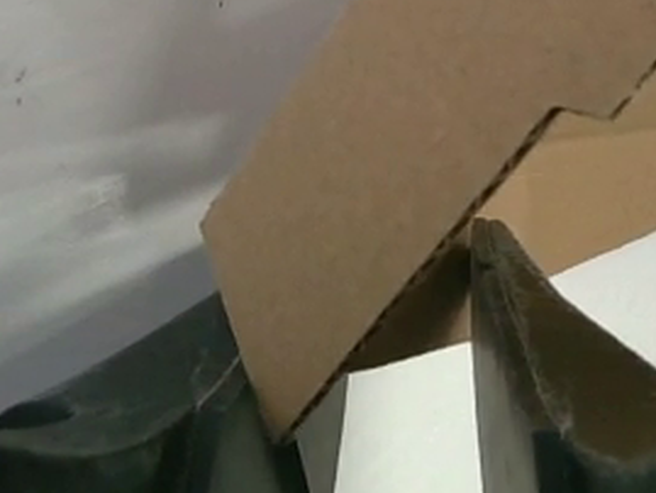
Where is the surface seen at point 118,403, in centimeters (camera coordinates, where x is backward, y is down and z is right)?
(-8.2, 1.2, -1.7)

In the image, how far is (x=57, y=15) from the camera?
0.129 m

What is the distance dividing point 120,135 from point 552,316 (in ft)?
0.226

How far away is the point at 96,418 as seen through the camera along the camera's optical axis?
0.255 feet

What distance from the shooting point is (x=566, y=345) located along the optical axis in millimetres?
94

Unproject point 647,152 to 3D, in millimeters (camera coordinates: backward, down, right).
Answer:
(-238, -24, 82)

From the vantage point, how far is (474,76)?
8.5 cm

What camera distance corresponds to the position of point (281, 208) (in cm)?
10.2

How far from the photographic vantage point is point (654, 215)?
0.247 m

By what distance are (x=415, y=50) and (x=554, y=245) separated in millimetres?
124

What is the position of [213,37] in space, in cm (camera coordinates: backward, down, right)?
(-14.9, -3.3, -1.8)

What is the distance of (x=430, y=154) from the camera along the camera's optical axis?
0.089m

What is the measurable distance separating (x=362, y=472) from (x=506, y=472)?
101mm

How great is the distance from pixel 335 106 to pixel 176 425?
37 mm

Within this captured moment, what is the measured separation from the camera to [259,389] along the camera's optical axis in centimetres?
9.5

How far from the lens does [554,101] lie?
79 mm

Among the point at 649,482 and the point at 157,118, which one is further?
the point at 157,118

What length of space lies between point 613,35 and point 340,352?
0.139 ft
